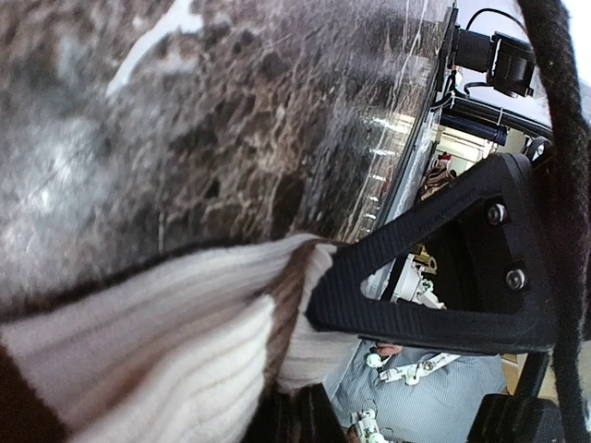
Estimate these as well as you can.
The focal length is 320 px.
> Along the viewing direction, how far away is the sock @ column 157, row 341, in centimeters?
4.2cm
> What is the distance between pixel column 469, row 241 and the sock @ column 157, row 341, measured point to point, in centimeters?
10.2cm
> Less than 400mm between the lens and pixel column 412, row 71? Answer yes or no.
yes
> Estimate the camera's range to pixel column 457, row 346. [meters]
0.074m
